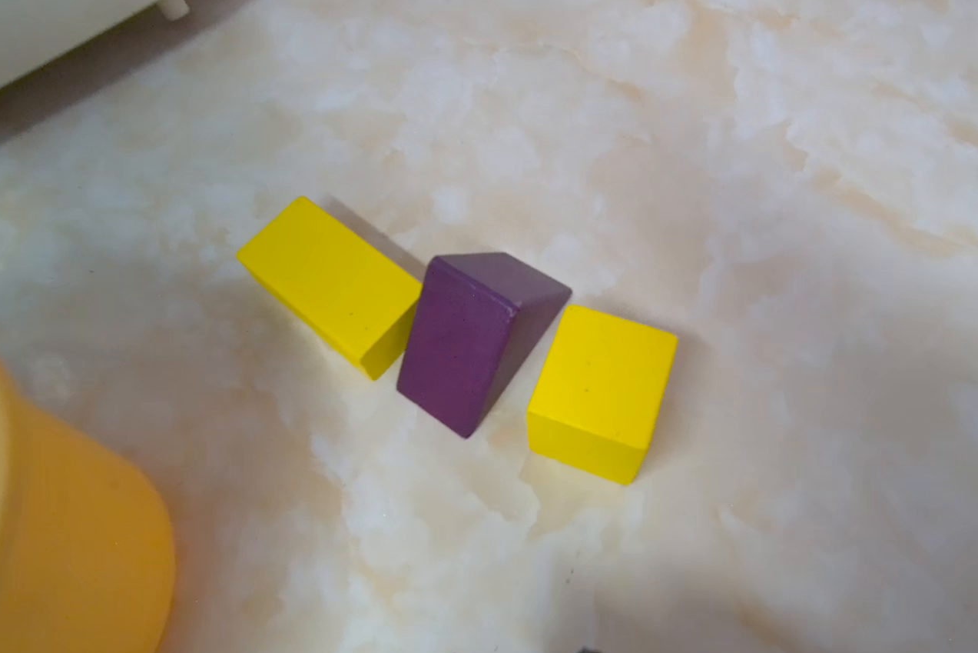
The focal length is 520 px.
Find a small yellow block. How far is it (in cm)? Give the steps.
Location: (606, 374)
Edges: (541, 373), (658, 412)
Size in pixels = sqrt((658 - 541)^2 + (412 - 373)^2) = 123 px
True size ≈ 2.9 cm
Depth = focal length * true size / size in pixels = 520 * 2.9 / 123 = 12.3 cm
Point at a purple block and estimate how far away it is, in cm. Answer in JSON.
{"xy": [488, 309], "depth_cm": 13.5}
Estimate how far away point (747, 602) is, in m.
0.129
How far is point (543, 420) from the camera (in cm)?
12.4
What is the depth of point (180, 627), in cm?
13.6
